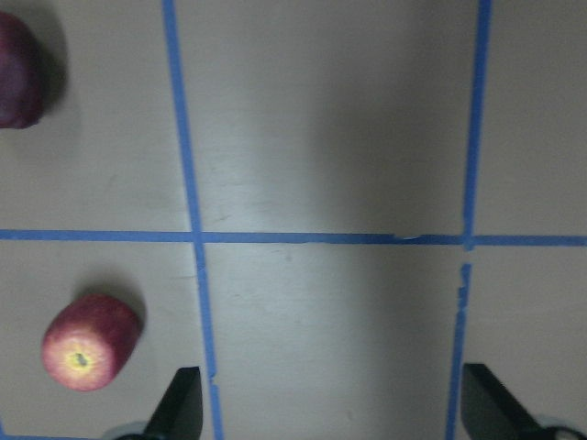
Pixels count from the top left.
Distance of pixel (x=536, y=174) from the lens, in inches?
14.0 inches.
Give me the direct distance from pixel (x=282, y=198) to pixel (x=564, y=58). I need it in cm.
24.7 centimeters.
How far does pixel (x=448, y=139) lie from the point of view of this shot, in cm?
34.8 centimeters.
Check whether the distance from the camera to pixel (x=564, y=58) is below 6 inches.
No.
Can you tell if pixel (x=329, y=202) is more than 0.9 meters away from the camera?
No.
